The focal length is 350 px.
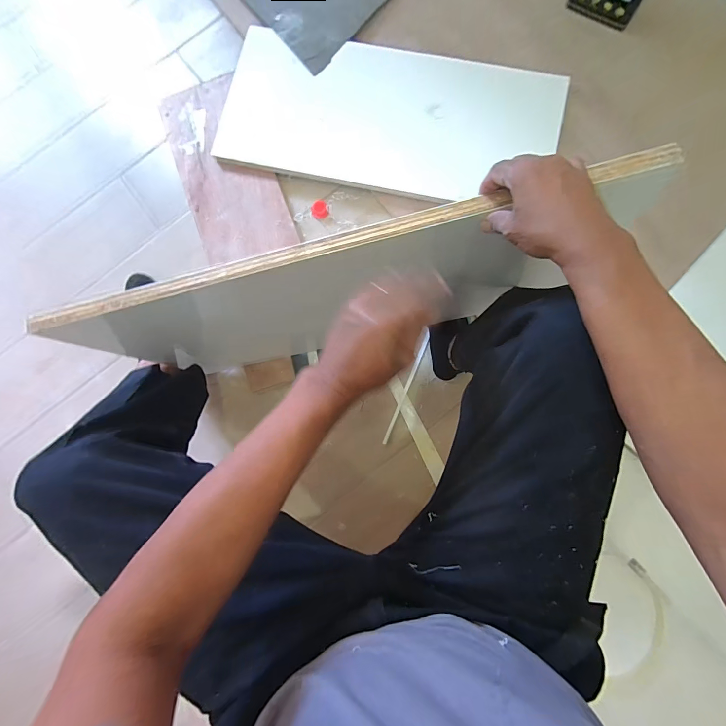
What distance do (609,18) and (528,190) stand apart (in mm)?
1009

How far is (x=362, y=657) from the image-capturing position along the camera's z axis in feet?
0.939

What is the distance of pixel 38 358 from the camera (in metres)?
0.886

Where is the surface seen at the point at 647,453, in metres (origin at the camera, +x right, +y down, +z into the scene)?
(0.219, 0.069, 0.257)

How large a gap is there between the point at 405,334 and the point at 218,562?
0.783 ft

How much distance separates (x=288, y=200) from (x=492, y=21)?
730mm

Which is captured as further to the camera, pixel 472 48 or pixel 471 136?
pixel 472 48

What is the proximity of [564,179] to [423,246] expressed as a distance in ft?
1.821

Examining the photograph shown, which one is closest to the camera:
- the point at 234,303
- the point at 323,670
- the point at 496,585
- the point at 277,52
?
the point at 323,670

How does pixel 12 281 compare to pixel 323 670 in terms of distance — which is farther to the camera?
pixel 12 281

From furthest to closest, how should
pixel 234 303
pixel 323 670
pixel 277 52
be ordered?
pixel 277 52, pixel 234 303, pixel 323 670

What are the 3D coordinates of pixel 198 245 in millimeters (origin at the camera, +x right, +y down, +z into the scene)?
(-414, -296, 919)

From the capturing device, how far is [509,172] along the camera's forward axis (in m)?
0.330

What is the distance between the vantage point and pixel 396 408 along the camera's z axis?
2.619 feet

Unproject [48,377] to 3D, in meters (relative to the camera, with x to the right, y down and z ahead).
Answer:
(-0.762, 0.035, 0.896)

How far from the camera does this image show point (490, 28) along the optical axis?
93.6cm

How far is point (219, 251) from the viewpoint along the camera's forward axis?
2.879 feet

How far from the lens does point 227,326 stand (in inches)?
31.94

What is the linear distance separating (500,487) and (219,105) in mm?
1113

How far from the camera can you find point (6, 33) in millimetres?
1105

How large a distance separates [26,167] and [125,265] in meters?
0.401

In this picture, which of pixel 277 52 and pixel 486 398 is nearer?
pixel 486 398

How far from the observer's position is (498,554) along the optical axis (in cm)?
32.6
